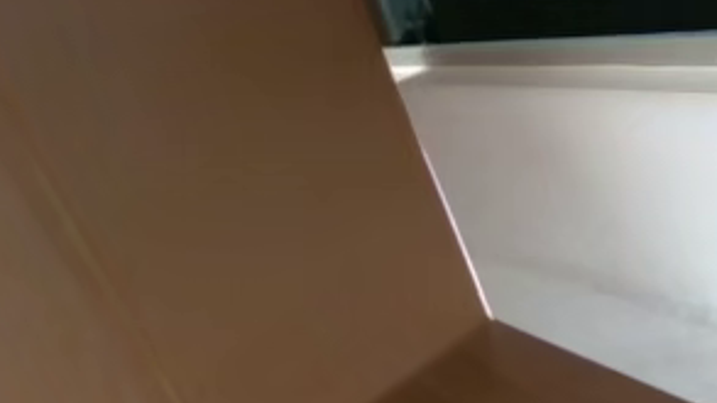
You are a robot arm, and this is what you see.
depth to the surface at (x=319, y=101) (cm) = 95.5
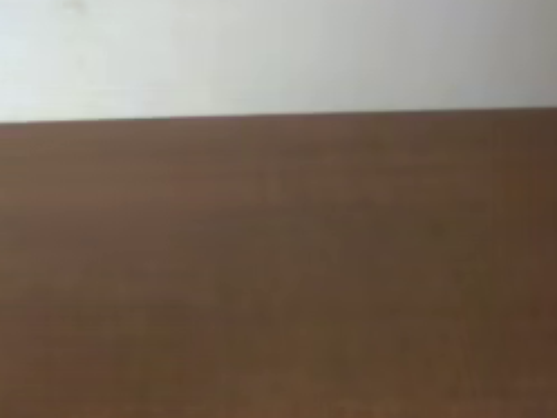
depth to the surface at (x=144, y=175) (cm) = 52.6
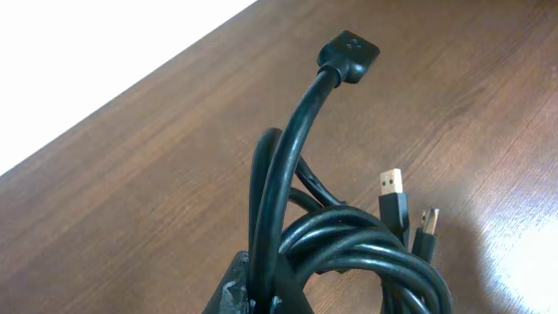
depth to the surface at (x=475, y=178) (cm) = 43.3
